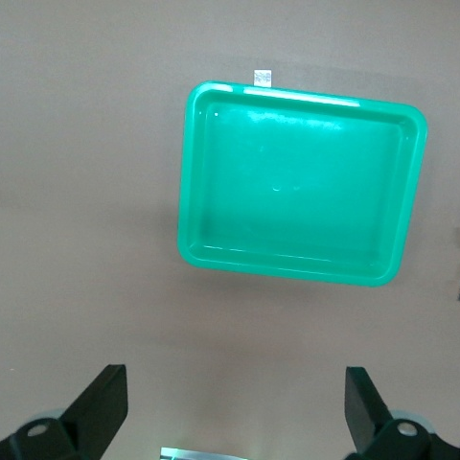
In the gripper frame, the vertical correction needed to align with the green tray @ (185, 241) is 1.9 centimeters up.
Only counting the approach direction, the green tray is forward of the fingertip plane by 38.2 centimeters.
To line the gripper up with the green tray, it needs to move 10.0 centimeters to the left.
